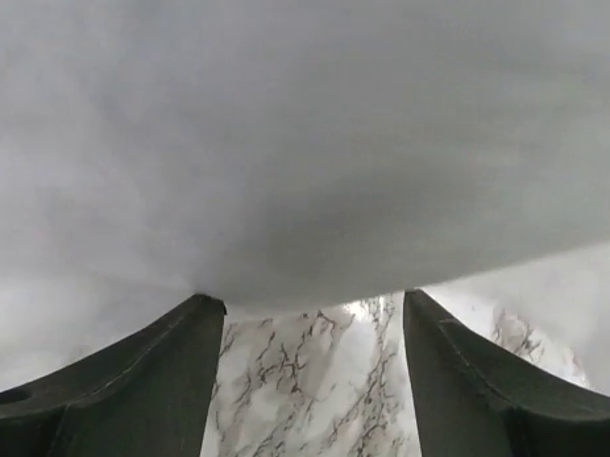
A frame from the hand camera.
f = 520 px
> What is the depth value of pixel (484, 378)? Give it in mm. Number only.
80
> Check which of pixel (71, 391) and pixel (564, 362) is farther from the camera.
pixel (564, 362)
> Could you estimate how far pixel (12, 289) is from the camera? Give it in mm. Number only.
218
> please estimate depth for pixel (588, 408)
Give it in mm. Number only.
64
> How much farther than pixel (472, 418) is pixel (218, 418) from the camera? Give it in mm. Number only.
178
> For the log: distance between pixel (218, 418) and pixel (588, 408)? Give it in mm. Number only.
217
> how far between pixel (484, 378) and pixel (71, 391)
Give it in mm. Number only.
63
